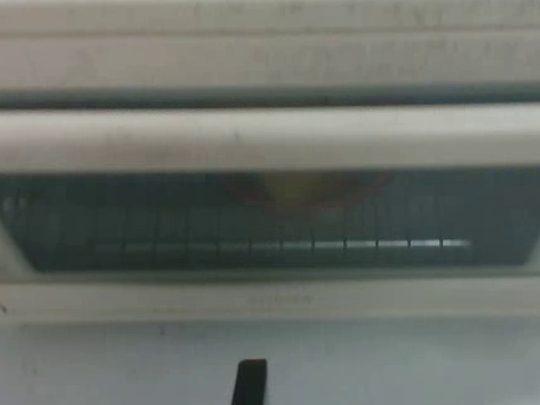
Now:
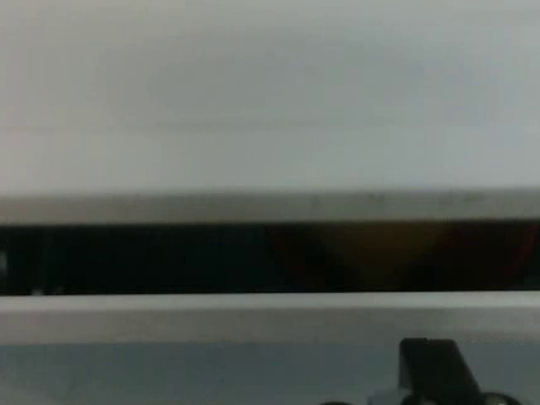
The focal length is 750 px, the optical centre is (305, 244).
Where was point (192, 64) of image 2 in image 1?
out of view
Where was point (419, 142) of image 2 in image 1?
out of view
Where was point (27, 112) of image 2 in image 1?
out of view
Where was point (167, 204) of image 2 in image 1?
[103, 17]
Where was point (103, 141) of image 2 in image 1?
out of view
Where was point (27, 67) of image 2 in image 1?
out of view
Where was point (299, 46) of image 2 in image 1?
out of view
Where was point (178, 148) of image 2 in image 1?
out of view
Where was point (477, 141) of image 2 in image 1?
out of view
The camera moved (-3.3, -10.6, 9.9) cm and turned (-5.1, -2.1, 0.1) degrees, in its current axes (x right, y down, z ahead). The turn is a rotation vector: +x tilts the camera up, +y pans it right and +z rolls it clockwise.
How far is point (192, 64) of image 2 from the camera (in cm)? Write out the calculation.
Match in image 1: out of view, so can't triangulate
Estimated depth ≈ 20.7 cm
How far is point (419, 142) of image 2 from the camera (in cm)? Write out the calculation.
Match in image 1: out of view, so can't triangulate
Estimated depth ≈ 19.2 cm
